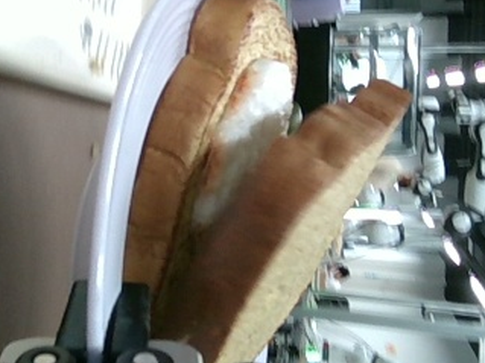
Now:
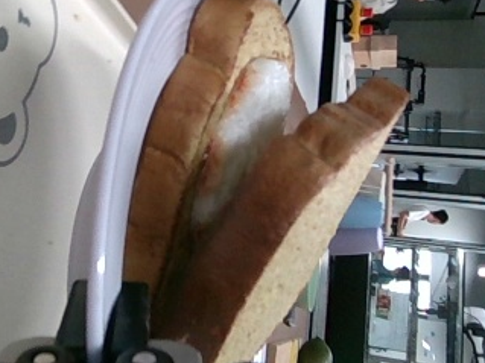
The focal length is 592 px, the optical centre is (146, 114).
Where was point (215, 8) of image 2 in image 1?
moved
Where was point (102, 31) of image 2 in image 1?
out of view
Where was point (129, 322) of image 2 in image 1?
on the gripper
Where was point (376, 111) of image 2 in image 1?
moved
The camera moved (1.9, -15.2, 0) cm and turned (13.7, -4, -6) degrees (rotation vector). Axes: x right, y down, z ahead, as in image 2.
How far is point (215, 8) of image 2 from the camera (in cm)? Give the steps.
In image 1: it moved, so can't triangulate
Depth ≈ 20.6 cm
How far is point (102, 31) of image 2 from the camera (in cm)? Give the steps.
In image 1: out of view, so can't triangulate
Depth ≈ 34.1 cm
